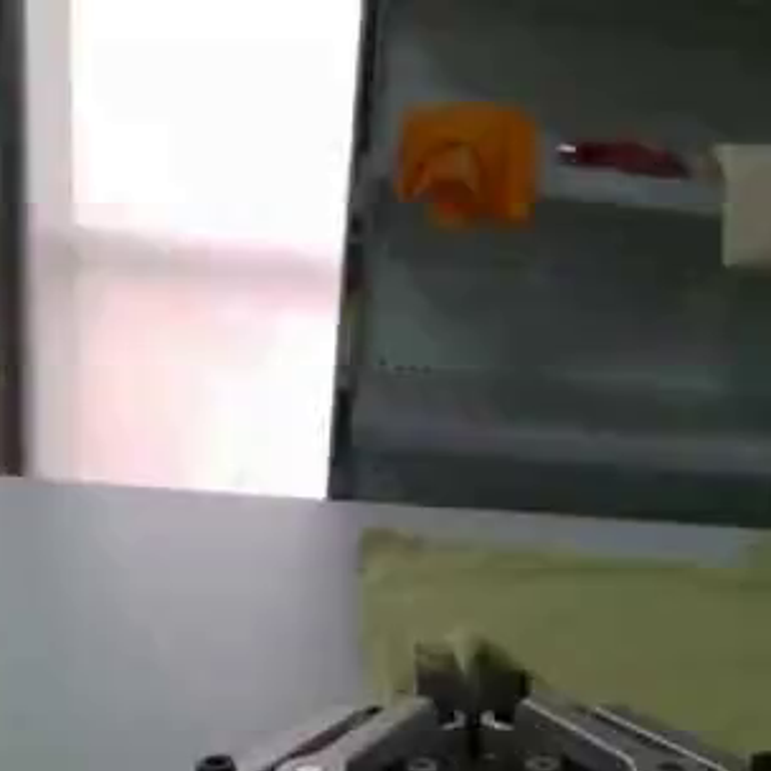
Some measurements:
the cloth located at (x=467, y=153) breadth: 18 centimeters
